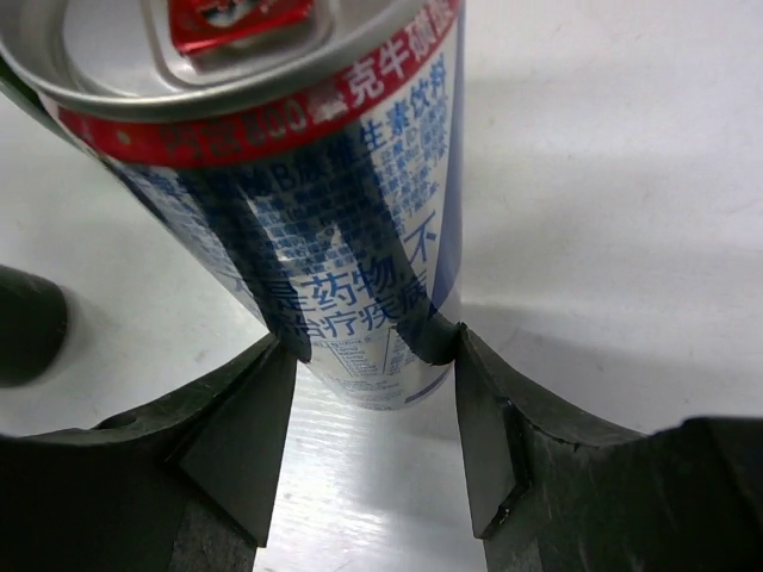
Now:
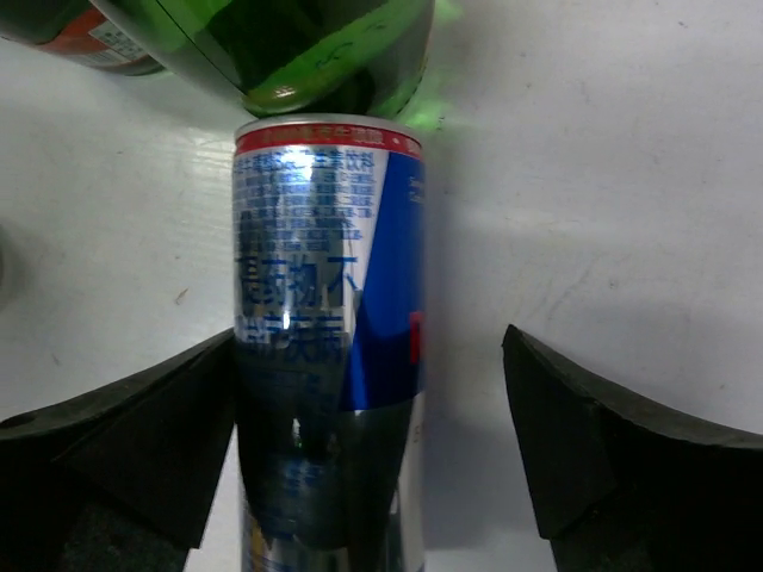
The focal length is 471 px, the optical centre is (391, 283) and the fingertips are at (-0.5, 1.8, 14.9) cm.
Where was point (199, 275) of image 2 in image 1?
[216, 339]
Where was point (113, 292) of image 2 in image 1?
[150, 353]
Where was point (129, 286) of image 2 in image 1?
[162, 348]
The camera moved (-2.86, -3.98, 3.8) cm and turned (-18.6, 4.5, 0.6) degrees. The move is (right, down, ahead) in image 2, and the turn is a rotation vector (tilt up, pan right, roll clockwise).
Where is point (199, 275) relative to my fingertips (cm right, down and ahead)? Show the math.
Match in image 1: (216, 339)
Lens distortion: small
Corrected for the turn = (216, 339) rotated by (18.6, -4.5, -0.6) degrees = (169, 186)
Parallax in y = 186 - 275 = -89 px
Pixels from centre = 186 - 283 = -97 px
Depth = (focal length × move down - pixels from centre × move ahead) / parallax = (471 × (-3.98) - (-97) × 3.8) / (-89) = (-1874.58 - (-368.6)) / (-89) = -1505.98 / (-89) = 16.9 cm
Right of the camera = (x - centre x) × depth / focal length = (199 - 391) × 16.9 / 471 = -6.9 cm
Down from the camera = (y - centre y) × depth / focal length = (275 - 283) × 16.9 / 471 = -0.3 cm
Offset = (right, down, depth) - fingertips = (-6.9, -0.3, 16.9) - (-0.5, 1.8, 14.9) = (-6.4, -2.1, 2.0) cm
Would the fingertips close on that exact spot? no
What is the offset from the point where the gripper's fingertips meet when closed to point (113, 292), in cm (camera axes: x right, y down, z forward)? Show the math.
Match in image 1: (150, 353)
Lens distortion: small
Corrected for the turn = (150, 353) rotated by (18.6, -4.5, -0.6) degrees = (100, 201)
Parallax in y = 201 - 292 = -91 px
Pixels from centre = 201 - 283 = -82 px
Depth = (focal length × move down - pixels from centre × move ahead) / parallax = (471 × (-3.98) - (-82) × 3.8) / (-91) = (-1874.58 - (-311.6)) / (-91) = -1562.98 / (-91) = 17.2 cm
Right of the camera = (x - centre x) × depth / focal length = (113 - 391) × 17.2 / 471 = -10.2 cm
Down from the camera = (y - centre y) × depth / focal length = (292 - 283) × 17.2 / 471 = 0.3 cm
Offset = (right, down, depth) - fingertips = (-10.2, 0.3, 17.2) - (-0.5, 1.8, 14.9) = (-9.7, -1.5, 2.3) cm
Would the fingertips close on that exact spot? no
